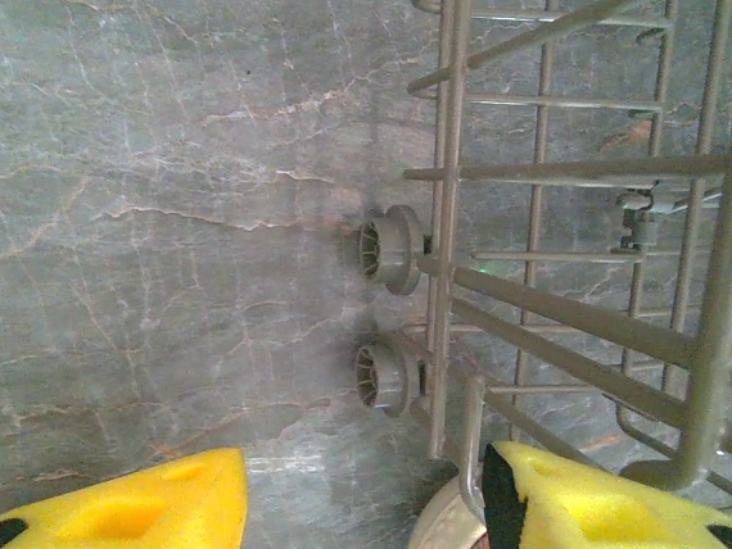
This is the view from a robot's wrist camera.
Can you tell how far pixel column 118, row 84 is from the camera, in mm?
179 millimeters
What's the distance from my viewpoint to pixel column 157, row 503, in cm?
7.0 centimeters
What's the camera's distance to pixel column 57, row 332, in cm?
18.5 centimeters
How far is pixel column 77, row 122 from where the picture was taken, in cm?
17.7 centimeters
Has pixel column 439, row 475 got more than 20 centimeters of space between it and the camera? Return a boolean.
true
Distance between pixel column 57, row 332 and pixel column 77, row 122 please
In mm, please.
77 millimeters
